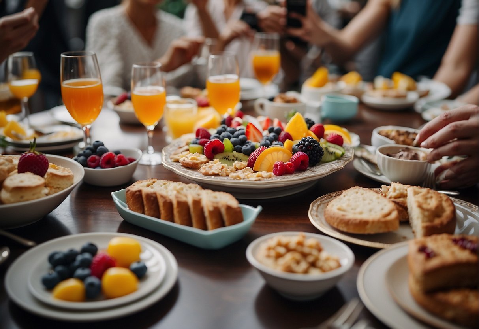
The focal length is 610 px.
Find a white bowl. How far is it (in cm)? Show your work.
Location: (303, 280)
Edges: (251, 264), (351, 266)
Size in pixels = √((351 - 251)² + (266 - 264)²) = 100 px
True size ≈ 10.9 cm
Depth = focal length · true size / size in pixels = 610 · 10.9 / 100 = 66.5 cm
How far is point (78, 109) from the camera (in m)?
1.013
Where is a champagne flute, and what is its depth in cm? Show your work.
Location: (148, 103)
Edges: (146, 63), (151, 164)
Size in pixels = √((151 - 146)² + (164 - 63)²) = 101 px
True size ≈ 18.1 cm
Depth = focal length · true size / size in pixels = 610 · 18.1 / 101 = 109.3 cm
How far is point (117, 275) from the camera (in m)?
0.644
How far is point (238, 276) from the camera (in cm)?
70.9
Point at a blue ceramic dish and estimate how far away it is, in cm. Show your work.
Location: (188, 231)
Edges: (119, 214), (245, 233)
Size in pixels = √((245 - 119)² + (233 - 214)²) = 127 px
True size ≈ 15.7 cm
Depth = focal length · true size / size in pixels = 610 · 15.7 / 127 = 75.4 cm
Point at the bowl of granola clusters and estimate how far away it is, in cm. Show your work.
Location: (299, 262)
Edges: (246, 257), (350, 267)
Size in pixels = √((350 - 246)² + (267 - 257)²) = 104 px
True size ≈ 11.6 cm
Depth = focal length · true size / size in pixels = 610 · 11.6 / 104 = 68.0 cm
